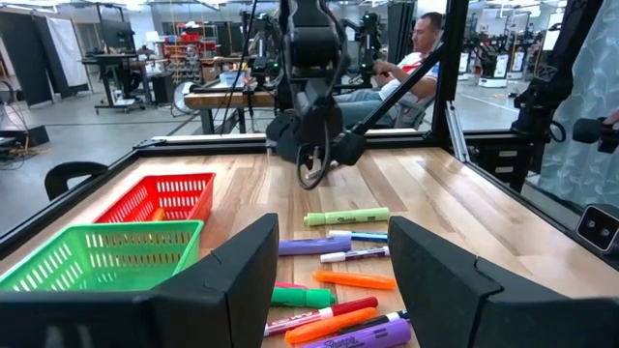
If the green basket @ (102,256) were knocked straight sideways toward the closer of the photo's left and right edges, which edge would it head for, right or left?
left
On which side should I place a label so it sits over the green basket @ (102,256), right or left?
left
